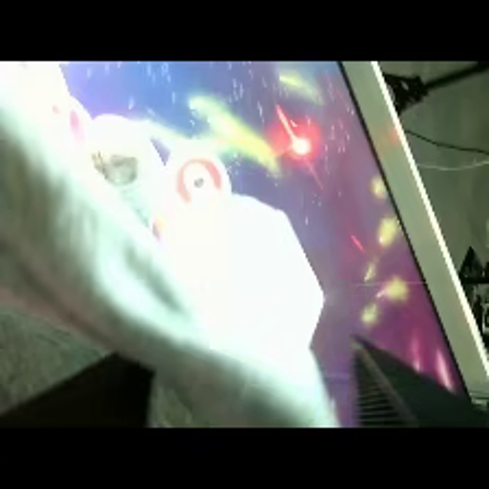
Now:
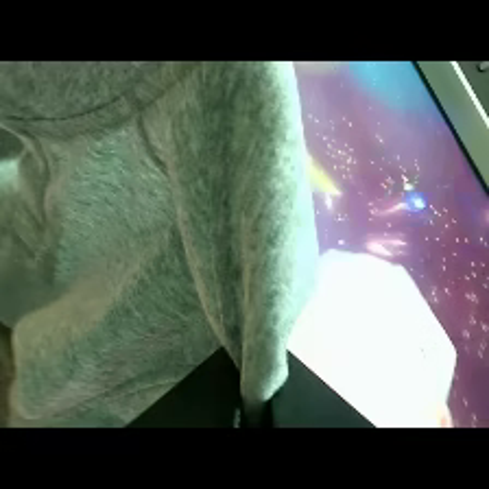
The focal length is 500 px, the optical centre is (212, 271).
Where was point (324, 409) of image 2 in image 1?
on the gripper
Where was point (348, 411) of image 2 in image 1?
on the gripper
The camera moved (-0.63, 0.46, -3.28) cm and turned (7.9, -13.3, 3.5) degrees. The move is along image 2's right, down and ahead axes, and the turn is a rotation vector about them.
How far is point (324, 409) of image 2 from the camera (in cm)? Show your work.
Same point in image 1: it moves with the camera, so can't triangulate
Depth by eye ≈ 11.1 cm
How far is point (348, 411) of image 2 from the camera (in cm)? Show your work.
Same point in image 1: it moves with the camera, so can't triangulate
Depth by eye ≈ 11.1 cm
